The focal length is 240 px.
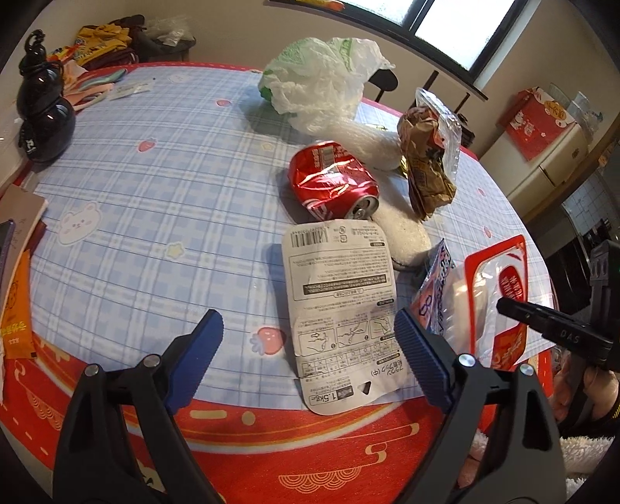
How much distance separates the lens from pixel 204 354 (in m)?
0.09

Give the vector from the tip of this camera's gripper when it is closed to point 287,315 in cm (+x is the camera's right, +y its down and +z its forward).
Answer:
(-1.9, 2.2, 7.0)

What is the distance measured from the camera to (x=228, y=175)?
10.08 inches

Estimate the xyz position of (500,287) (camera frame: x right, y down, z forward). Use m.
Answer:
(0.184, 0.037, 0.175)

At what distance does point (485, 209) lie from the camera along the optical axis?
0.44m

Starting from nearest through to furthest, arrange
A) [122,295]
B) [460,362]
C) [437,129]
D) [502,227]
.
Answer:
[460,362] < [122,295] < [437,129] < [502,227]

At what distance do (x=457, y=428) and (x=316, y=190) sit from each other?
23.2 centimetres

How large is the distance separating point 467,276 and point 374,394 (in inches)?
4.97

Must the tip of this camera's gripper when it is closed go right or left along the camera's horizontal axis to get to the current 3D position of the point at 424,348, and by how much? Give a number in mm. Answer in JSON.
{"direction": "right", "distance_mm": 44}

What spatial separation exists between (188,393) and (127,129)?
0.37 m

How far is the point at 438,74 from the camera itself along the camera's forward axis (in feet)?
3.38

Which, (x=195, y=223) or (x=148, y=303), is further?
(x=195, y=223)

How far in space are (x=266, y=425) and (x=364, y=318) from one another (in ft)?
0.41

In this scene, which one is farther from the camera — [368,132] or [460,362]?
[368,132]

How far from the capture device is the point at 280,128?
13.15 inches

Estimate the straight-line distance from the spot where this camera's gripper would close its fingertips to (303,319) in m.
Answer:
0.06

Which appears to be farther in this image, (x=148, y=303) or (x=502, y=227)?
(x=502, y=227)

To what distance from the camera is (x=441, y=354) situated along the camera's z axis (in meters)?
0.07

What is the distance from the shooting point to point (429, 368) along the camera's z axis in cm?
7.3

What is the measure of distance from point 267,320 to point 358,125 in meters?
0.27

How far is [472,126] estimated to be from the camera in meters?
1.35

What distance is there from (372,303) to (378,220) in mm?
106

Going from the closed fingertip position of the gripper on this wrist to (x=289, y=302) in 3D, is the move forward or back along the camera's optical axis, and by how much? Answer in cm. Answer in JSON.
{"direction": "forward", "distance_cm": 5.8}

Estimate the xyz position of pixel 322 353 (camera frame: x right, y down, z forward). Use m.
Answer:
(0.010, 0.084, 0.181)

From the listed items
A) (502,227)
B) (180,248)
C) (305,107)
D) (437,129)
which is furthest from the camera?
(502,227)

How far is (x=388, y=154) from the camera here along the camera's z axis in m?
0.30

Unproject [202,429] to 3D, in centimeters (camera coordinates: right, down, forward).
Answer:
(-8.2, 13.8, 12.9)
